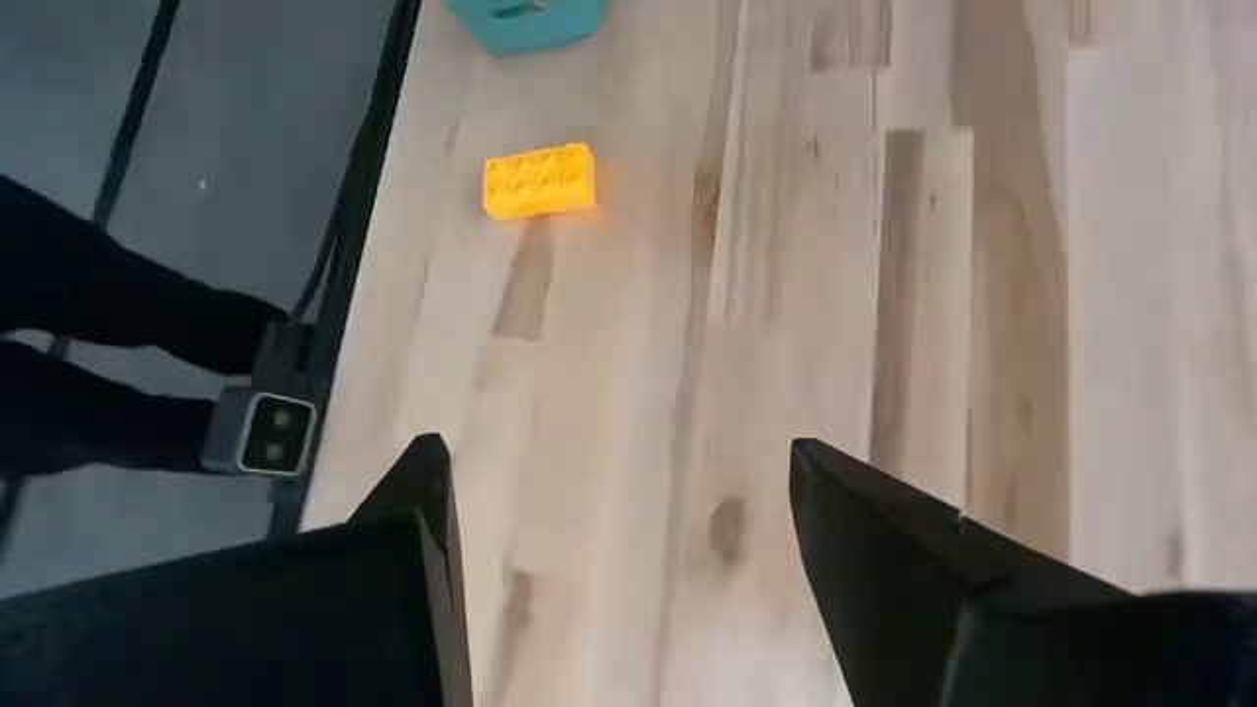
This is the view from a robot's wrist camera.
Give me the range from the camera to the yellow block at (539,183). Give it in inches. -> Depth: 14 in.
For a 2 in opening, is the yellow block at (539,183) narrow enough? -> Yes
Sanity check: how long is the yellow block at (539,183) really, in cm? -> Looks like 7 cm.
